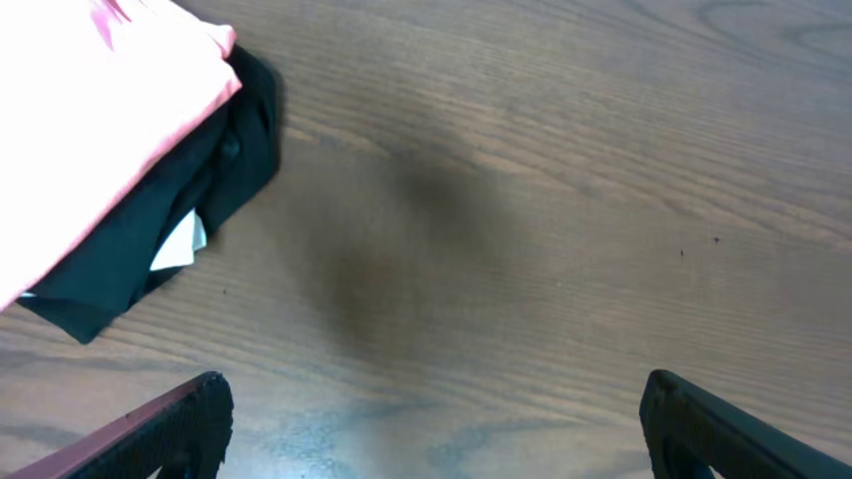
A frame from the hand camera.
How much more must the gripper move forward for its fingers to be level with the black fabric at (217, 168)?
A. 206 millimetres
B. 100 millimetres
A. 206 millimetres
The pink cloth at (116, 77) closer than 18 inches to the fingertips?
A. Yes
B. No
A. Yes
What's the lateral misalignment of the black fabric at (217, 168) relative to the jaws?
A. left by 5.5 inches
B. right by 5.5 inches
A. left by 5.5 inches
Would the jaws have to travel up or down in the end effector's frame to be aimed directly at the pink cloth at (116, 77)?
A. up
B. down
A. up
